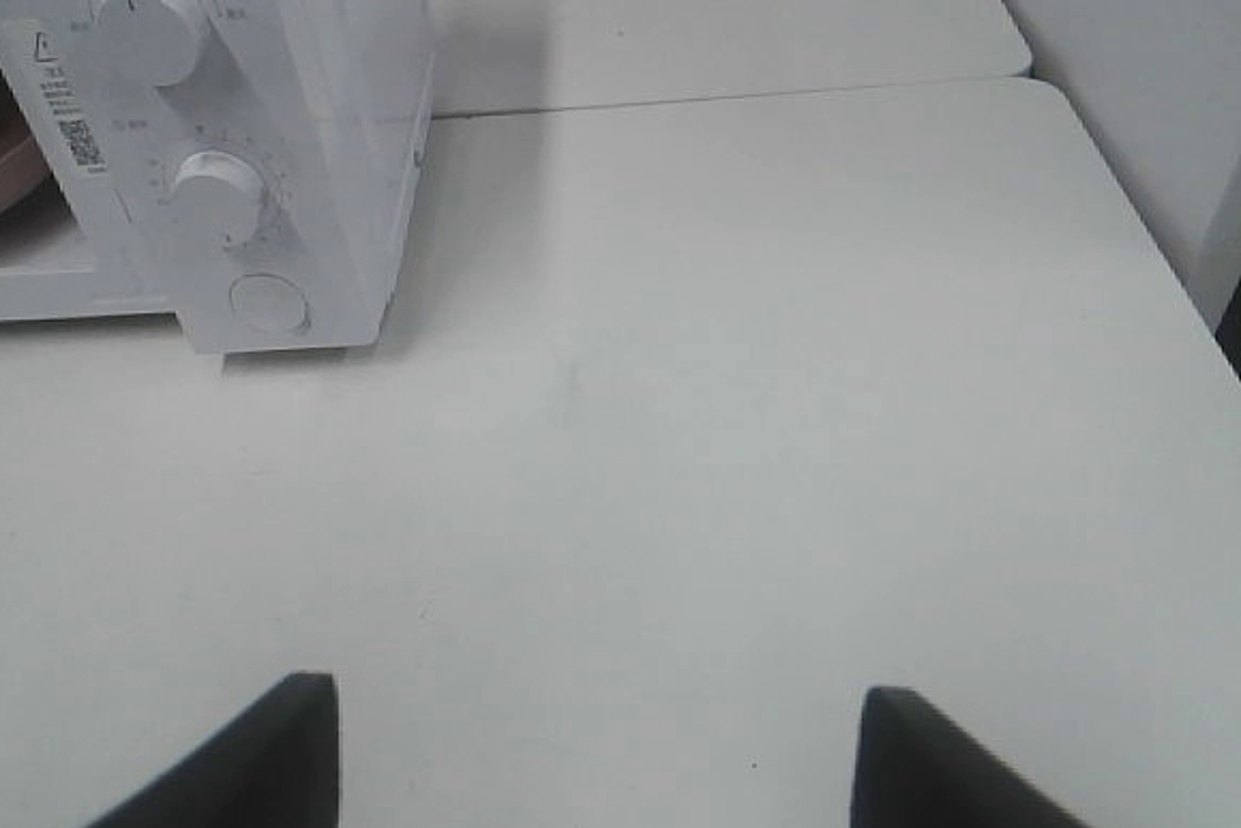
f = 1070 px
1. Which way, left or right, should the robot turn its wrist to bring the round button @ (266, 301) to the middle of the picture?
left
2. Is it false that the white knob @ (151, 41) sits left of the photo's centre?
no
